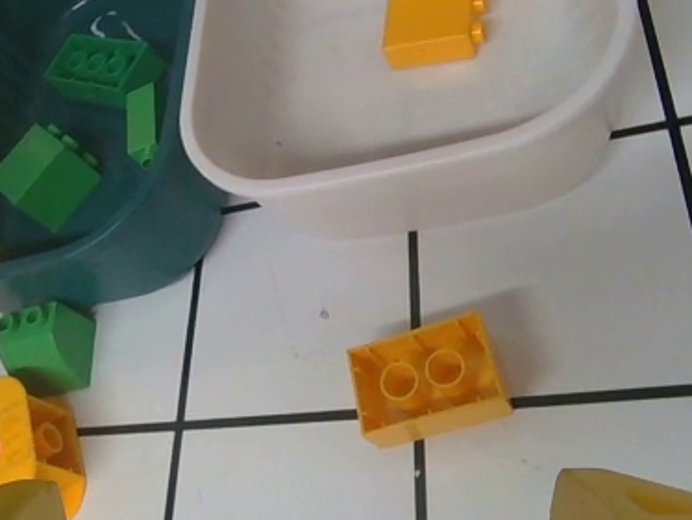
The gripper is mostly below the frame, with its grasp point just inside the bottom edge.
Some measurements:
the loose legos at (428, 376) offset from gripper (L/R) ... Right by 4 cm
depth of the loose legos at (428, 376) ... 24 cm
